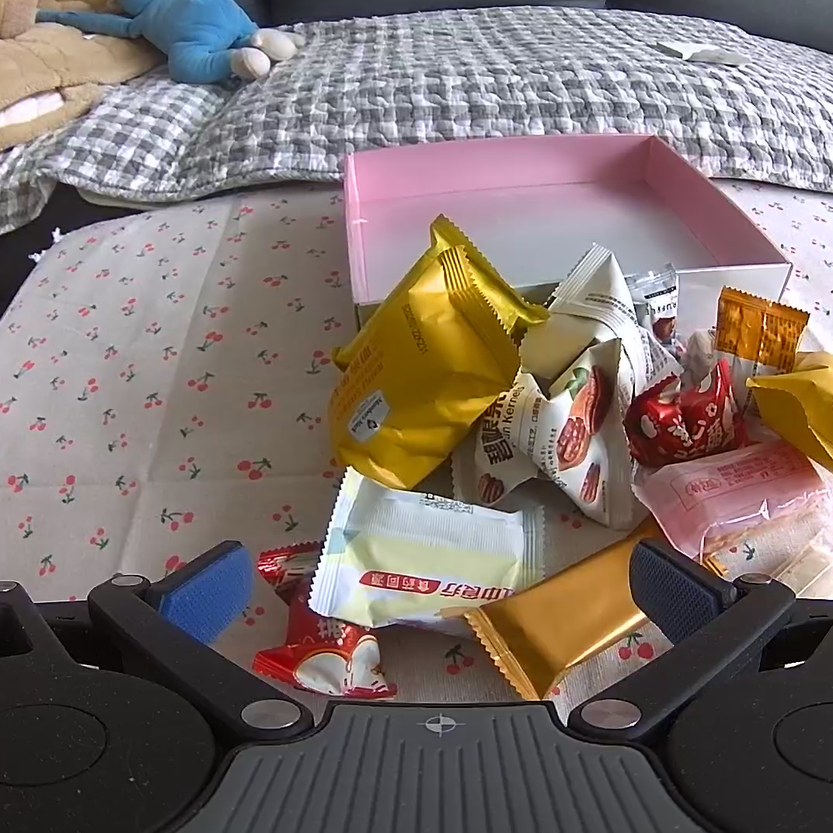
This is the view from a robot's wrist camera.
If you trim the photo inward from its right edge, which gets cut off first, the gold snack packet at pixel (434, 353) or the blue plush toy?
1. the gold snack packet
2. the blue plush toy
Answer: 1
If a reach ended at the gold snack packet at pixel (434, 353) instead of the blue plush toy, which way must the arm go to fix it, left or right?
1. right
2. left
Answer: 2
First claim: the red packet at pixel (326, 655) is nearer the camera than the blue plush toy. Second claim: the blue plush toy is nearer the camera than the red packet at pixel (326, 655). Which is true, the first claim or the second claim?
1. the second claim
2. the first claim
Answer: 2
Suppose you tipped the photo onto its side so its top edge faced right. Which of the blue plush toy or the red packet at pixel (326, 655) would sit nearer the left edge?
1. the red packet
2. the blue plush toy
Answer: 1
In top-left-origin pixel coordinates, is the y of the gold snack packet at pixel (434, 353) minus the y of the red packet at pixel (326, 655) negative or positive?
1. negative
2. positive
Answer: 1
Would the blue plush toy lead if the gold snack packet at pixel (434, 353) and the blue plush toy got reeled in toward the camera together?
1. yes
2. no
Answer: 2
